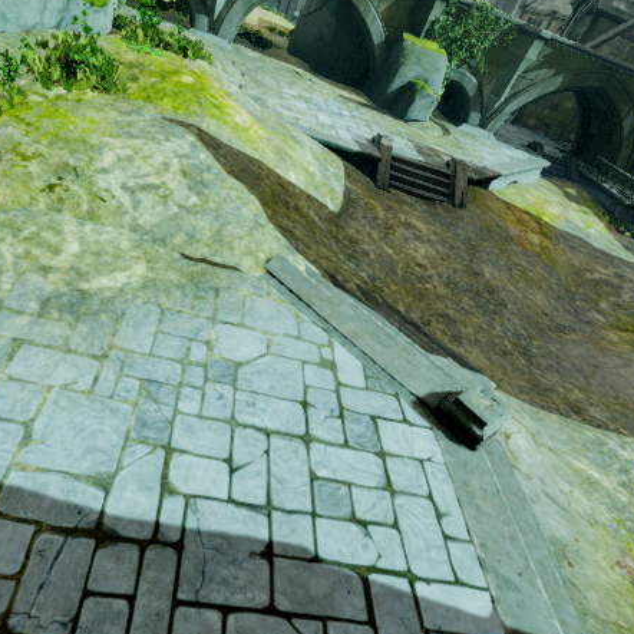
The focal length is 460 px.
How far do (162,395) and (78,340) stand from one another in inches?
48.6

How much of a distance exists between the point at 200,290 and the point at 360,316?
9.19 feet

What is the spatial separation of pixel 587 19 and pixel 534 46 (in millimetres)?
14235

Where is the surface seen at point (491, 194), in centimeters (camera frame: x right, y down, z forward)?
(702, -509, 1999)

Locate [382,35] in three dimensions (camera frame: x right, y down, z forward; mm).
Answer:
(2896, -13194, 21844)

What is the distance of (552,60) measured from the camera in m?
23.7

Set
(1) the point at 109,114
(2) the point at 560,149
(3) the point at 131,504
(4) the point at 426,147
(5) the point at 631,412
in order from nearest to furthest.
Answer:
(3) the point at 131,504 < (1) the point at 109,114 < (5) the point at 631,412 < (4) the point at 426,147 < (2) the point at 560,149

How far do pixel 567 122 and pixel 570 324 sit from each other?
25.6 meters

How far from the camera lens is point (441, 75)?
22.3 metres

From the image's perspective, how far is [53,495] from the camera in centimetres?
376

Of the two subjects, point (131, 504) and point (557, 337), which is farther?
point (557, 337)

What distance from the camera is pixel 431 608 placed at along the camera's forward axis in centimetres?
444

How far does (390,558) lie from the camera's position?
466cm

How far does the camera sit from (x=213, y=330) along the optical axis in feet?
20.1

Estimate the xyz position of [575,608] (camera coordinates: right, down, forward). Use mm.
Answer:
(2843, 3267, 5611)

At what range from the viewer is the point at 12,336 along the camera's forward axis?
4.77 meters

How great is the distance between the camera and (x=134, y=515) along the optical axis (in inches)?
155

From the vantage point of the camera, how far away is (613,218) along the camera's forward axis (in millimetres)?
24149

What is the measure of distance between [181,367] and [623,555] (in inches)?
255

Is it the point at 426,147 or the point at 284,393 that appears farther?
the point at 426,147

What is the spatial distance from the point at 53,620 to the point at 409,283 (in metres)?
9.88

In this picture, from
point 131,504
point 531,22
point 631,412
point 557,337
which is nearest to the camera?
point 131,504

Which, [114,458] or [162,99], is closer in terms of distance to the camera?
[114,458]
